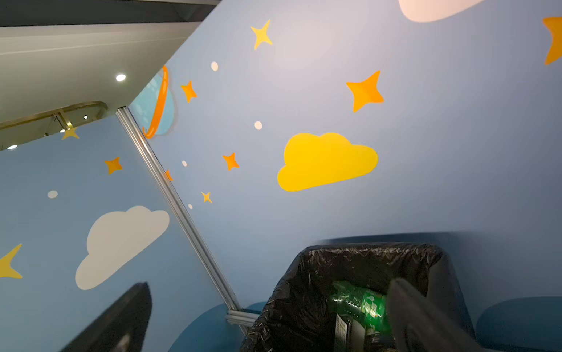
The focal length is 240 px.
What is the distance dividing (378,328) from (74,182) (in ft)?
2.835

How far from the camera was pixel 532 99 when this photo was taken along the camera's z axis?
366 mm

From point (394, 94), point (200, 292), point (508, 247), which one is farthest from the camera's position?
point (200, 292)

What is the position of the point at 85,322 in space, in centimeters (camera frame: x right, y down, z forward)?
(-54.1, 37.5, 66.7)

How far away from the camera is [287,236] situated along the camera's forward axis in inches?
28.18

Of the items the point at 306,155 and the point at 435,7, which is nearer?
the point at 435,7

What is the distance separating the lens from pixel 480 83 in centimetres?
38.0

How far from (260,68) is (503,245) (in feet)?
1.816

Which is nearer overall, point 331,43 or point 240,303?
point 331,43

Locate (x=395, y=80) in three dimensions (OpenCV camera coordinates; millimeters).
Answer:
(196, -154, 425)

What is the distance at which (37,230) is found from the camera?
2.027 ft

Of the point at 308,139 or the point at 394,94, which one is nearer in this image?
the point at 394,94

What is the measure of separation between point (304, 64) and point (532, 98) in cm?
34.5

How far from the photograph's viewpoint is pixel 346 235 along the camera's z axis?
0.621m

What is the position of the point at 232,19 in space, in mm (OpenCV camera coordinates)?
(-105, -318, 497)

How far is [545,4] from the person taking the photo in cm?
31.7

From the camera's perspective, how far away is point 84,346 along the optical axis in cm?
6.4

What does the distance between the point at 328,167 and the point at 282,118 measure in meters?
0.148

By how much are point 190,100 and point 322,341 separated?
0.630 metres

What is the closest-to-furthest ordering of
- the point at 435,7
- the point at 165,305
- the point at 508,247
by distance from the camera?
the point at 435,7 → the point at 508,247 → the point at 165,305

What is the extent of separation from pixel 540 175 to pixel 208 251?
0.907 meters

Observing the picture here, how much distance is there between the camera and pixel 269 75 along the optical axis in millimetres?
519

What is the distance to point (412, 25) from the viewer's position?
0.381 metres
